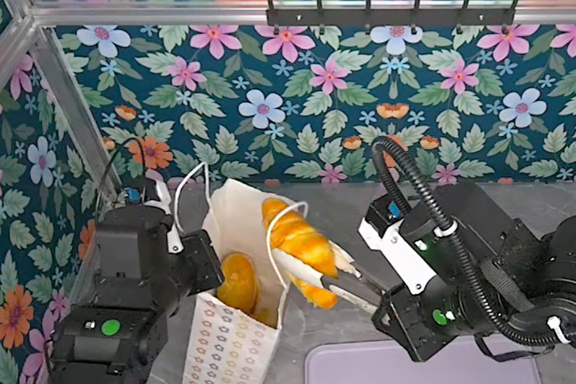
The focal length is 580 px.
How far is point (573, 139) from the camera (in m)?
1.178
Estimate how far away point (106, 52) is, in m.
1.028
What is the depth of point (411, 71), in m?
1.060
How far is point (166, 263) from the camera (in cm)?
59.2
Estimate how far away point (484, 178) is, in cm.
126.0
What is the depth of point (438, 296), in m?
0.502
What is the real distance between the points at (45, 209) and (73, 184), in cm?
11.0
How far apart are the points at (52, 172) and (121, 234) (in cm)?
66.3
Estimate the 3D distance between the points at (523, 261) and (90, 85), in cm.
95.4
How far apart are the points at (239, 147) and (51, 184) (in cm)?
35.4
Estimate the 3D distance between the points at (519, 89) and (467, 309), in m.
0.744
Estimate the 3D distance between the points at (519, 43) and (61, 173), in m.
0.876
